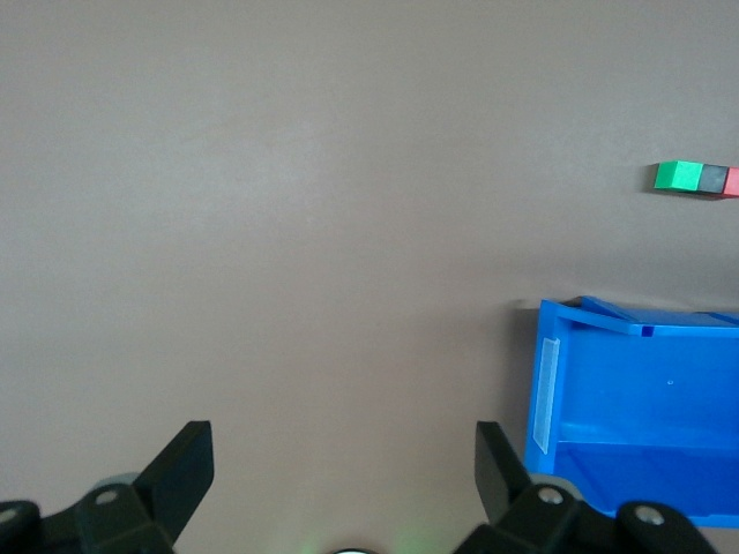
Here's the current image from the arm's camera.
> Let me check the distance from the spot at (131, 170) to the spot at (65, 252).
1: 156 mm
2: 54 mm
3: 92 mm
1
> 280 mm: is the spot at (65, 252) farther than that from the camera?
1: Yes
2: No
1
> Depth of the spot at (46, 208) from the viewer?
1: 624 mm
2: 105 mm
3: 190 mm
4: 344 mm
1
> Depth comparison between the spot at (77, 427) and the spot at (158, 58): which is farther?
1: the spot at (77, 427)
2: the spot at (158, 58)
1
